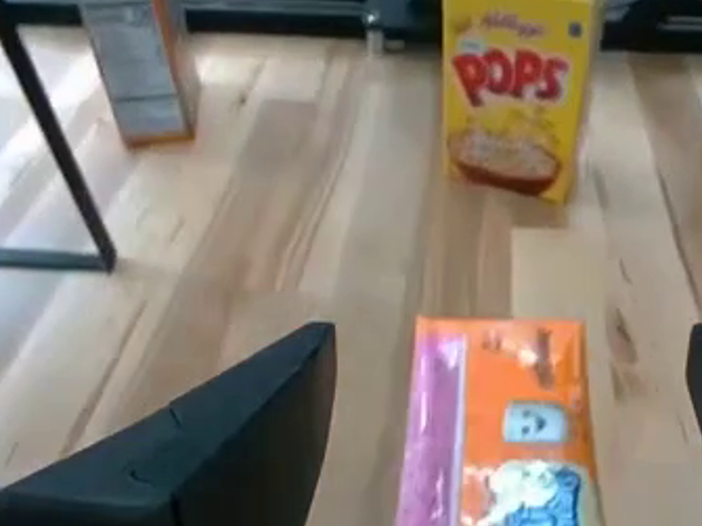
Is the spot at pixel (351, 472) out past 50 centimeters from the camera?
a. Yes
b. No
b.
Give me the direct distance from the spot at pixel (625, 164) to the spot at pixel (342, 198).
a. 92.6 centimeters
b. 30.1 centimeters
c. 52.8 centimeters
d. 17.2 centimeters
d.
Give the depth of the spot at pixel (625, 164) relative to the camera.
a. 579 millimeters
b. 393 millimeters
b.
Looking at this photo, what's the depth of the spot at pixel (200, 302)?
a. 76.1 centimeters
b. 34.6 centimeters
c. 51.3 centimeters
b.
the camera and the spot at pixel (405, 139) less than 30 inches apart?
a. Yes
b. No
a.
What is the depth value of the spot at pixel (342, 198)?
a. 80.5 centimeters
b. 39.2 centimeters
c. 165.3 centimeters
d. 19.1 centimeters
b.
